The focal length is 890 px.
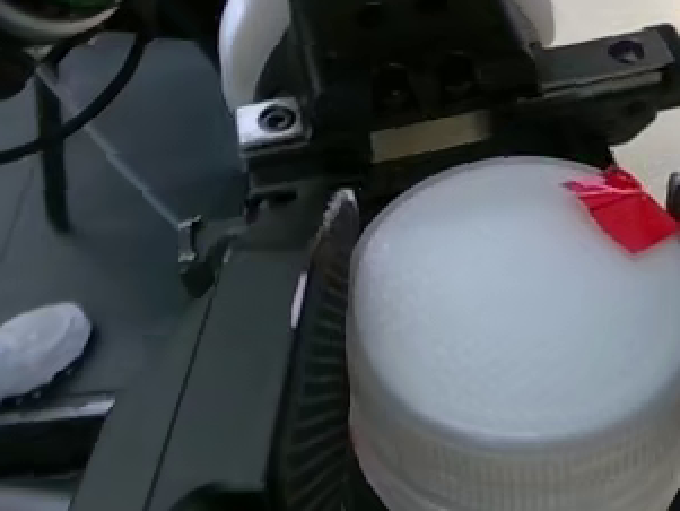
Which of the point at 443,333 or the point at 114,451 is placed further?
the point at 443,333

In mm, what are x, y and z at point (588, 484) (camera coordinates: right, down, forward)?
(25, 23, 89)

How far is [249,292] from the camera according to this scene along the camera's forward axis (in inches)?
2.86

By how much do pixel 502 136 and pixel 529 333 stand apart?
5.6 cm

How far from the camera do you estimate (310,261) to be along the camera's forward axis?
7.6 cm

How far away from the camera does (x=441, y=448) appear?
0.090 metres

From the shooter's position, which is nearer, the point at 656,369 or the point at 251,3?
the point at 656,369

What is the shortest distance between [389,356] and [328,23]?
6.6 centimetres

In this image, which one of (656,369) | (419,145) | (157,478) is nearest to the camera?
(157,478)

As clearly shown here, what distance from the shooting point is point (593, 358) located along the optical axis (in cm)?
8.5

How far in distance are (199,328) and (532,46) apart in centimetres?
8.7

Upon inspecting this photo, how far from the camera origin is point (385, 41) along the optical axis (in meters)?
0.134

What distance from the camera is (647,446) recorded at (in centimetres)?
8.8

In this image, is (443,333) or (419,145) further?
(419,145)

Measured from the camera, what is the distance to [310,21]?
0.451 feet

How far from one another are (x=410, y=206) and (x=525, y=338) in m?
0.021

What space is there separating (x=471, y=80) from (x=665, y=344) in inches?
2.41

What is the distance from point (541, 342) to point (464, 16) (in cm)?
6.6

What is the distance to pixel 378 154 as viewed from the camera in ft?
0.447

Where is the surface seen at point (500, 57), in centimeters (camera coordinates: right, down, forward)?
(2.4, -3.0, 13.1)

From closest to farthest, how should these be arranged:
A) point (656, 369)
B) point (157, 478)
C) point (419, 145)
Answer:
point (157, 478) → point (656, 369) → point (419, 145)

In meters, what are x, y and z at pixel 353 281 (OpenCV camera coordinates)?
(0.001, 0.003, 0.093)

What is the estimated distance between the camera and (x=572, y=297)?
3.39 inches
